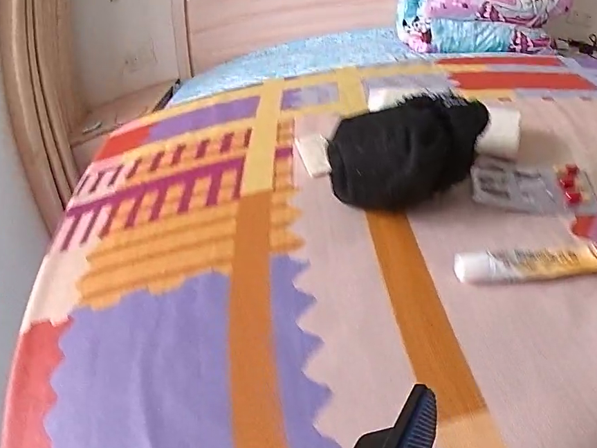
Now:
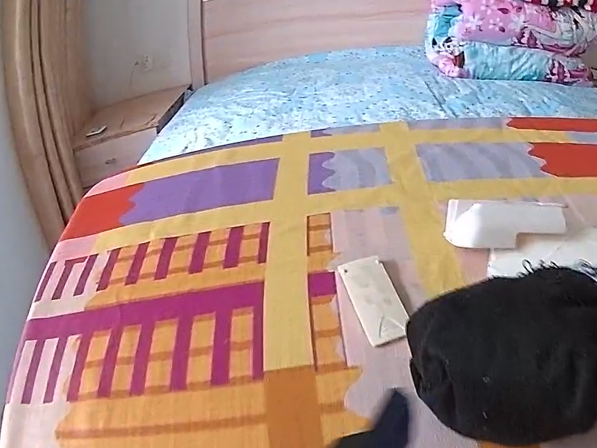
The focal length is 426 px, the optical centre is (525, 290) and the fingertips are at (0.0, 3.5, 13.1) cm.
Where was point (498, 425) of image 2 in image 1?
[368, 182]
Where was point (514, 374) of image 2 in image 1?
[374, 145]
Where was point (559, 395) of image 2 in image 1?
[399, 152]
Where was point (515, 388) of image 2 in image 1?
[376, 153]
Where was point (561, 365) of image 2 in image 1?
[400, 135]
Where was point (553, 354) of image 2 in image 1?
[396, 129]
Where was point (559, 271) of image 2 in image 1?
[416, 98]
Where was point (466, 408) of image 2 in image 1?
[351, 176]
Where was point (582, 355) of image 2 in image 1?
[414, 129]
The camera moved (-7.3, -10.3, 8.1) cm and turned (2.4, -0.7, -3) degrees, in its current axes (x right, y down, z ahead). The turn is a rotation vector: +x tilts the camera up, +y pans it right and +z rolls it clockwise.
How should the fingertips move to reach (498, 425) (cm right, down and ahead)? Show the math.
Match in image 1: (368, 182)
Lens distortion: noticeable, but triangulation still works here
With the camera's turn undone = (368, 182) rotated by (-2.4, 0.7, 3) degrees = (381, 193)
Shift in y = 193 - 425 = -232 px
Pixels from centre = 193 - 290 = -97 px
Depth = (focal length * move down - pixels from centre * move ahead) / shift = (426 * (-10.3) - (-97) * 8.1) / (-232) = (-4387.8 - (-785.7)) / (-232) = -3602.1 / (-232) = 15.5 cm
Right of the camera ~ -1.0 cm
Down from the camera ~ 5.1 cm
From the fingertips = (right, down, depth) - fingertips = (-1.0, 5.1, 15.5) - (0.0, 3.5, 13.1) = (-1.0, 1.6, 2.4) cm
Would closing now pinch that exact spot? no
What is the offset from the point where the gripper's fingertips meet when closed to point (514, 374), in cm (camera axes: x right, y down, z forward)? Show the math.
Match in image 1: (374, 145)
Lens distortion: too large to triangulate
Estimated depth ~ 13.8 cm
Right of the camera = (x - centre x) * depth / focal length = (514 - 525) * 13.8 / 426 = -0.4 cm
Down from the camera = (y - centre y) * depth / focal length = (374 - 290) * 13.8 / 426 = 2.7 cm
From the fingertips = (right, down, depth) - fingertips = (-0.4, 2.7, 13.8) - (0.0, 3.5, 13.1) = (-0.4, -0.8, 0.7) cm
Would closing now pinch that exact spot? maybe
